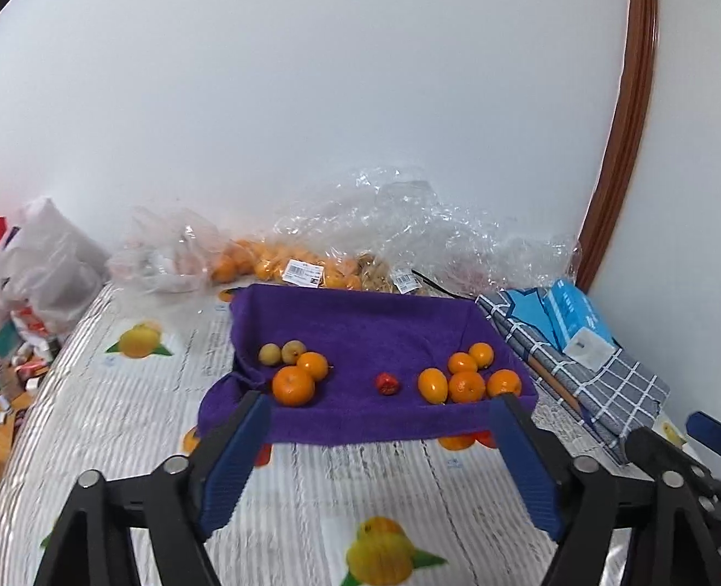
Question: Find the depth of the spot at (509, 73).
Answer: 48.3 cm

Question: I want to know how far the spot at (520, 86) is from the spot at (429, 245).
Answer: 36.9 cm

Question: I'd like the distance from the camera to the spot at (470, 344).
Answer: 44.0 cm

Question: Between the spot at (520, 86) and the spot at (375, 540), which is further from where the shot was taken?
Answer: The spot at (520, 86)

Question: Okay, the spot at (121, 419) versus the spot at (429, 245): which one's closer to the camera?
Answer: The spot at (121, 419)

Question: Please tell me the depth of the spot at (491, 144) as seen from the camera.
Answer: 55.5 cm

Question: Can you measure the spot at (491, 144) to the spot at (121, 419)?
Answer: 69.3 cm

